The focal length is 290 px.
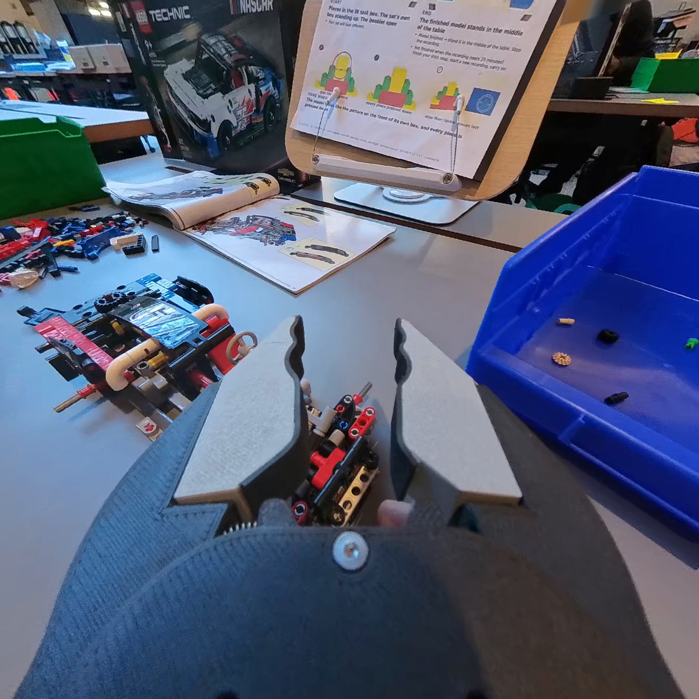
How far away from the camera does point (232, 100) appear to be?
21.37 inches

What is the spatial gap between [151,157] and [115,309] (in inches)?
31.20

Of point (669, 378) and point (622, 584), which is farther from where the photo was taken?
point (669, 378)

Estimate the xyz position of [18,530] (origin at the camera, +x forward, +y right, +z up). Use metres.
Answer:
(0.158, -0.179, -0.098)

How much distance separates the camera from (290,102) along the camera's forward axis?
0.437 meters

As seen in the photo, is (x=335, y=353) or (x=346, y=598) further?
(x=335, y=353)

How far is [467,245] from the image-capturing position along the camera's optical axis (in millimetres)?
393

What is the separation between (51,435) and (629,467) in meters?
0.344

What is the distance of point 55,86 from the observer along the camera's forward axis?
10.246 feet

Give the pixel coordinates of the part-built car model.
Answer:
[143,340]

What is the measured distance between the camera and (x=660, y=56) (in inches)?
57.38

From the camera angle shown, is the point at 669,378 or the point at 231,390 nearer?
the point at 231,390

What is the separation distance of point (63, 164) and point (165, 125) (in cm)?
30.4

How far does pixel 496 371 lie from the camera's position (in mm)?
176

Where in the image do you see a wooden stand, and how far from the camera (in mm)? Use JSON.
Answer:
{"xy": [530, 109], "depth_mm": 325}

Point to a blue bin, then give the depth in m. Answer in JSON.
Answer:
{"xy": [548, 242], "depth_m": 0.178}

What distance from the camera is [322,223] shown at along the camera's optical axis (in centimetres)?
44.1

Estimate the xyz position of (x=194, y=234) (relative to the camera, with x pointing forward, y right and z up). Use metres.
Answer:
(0.412, -0.218, 0.161)

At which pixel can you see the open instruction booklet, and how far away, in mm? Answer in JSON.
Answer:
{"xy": [287, 242], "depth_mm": 396}

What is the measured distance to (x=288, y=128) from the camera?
446mm

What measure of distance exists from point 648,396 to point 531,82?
0.343 m
